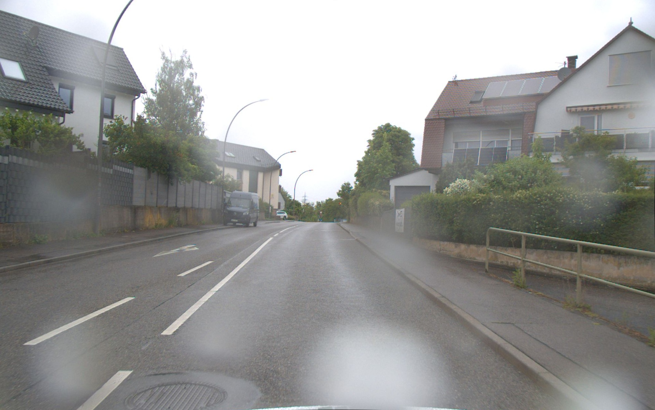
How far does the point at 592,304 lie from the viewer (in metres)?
8.74

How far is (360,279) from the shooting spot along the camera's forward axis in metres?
12.0

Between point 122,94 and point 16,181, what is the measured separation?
62.6ft

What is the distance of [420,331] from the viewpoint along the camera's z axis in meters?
7.07

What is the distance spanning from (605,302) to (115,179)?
64.7 feet

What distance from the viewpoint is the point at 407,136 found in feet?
223

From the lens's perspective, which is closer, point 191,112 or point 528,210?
point 528,210

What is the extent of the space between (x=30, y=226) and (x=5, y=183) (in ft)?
5.76

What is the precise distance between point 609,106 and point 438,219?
57.6 feet

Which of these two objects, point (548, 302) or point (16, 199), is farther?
point (16, 199)

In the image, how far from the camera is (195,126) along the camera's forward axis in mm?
50420

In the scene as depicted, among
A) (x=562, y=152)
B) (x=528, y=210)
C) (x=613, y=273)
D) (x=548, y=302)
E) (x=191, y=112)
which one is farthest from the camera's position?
(x=191, y=112)

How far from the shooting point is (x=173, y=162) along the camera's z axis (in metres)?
28.3

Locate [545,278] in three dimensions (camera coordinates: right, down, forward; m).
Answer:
(4.92, 1.69, 12.76)

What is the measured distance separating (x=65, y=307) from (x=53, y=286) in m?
2.37

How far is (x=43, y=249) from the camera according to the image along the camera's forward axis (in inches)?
626

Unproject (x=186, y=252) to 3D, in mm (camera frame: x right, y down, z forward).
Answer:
(-4846, 1608, 18236)

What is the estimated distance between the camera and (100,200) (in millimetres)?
20894

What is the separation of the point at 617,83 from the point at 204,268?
83.9 ft

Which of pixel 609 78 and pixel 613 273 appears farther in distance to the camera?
pixel 609 78

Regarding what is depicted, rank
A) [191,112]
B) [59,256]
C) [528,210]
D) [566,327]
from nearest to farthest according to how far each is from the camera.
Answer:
[566,327]
[528,210]
[59,256]
[191,112]

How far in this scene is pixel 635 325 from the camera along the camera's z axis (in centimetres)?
687

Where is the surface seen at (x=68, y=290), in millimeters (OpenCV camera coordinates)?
(-4720, 1512, 9819)
